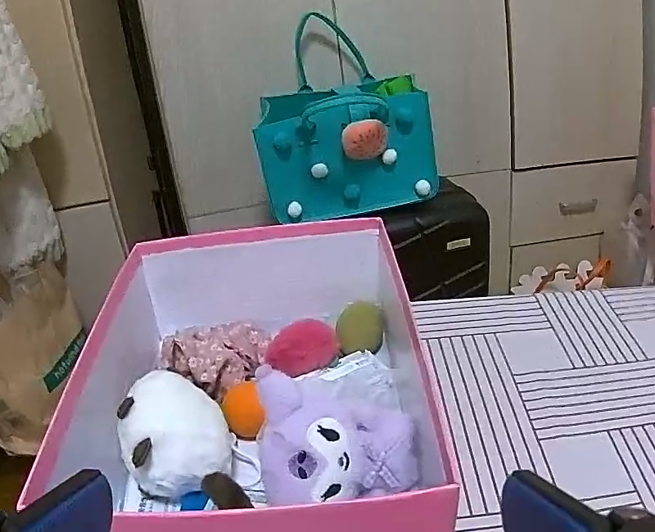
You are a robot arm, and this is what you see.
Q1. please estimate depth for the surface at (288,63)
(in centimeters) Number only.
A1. 113.8

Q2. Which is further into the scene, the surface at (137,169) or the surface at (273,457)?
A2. surface at (137,169)

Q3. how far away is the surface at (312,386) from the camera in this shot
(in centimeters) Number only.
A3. 38.3

